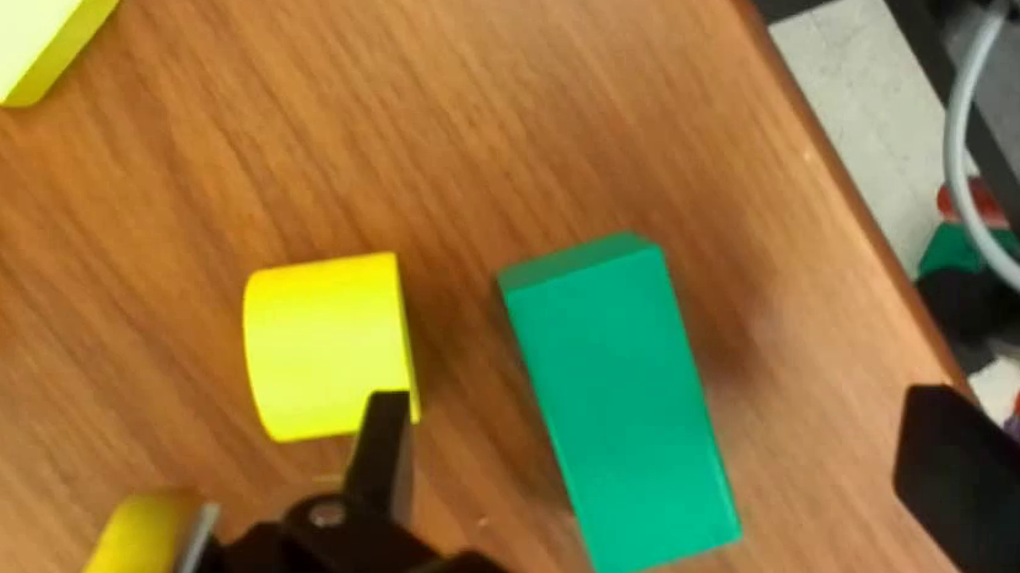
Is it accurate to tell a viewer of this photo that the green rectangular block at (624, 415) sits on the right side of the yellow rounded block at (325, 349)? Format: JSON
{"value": "yes"}
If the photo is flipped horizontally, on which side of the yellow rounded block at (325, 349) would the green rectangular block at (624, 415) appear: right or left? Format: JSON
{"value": "left"}
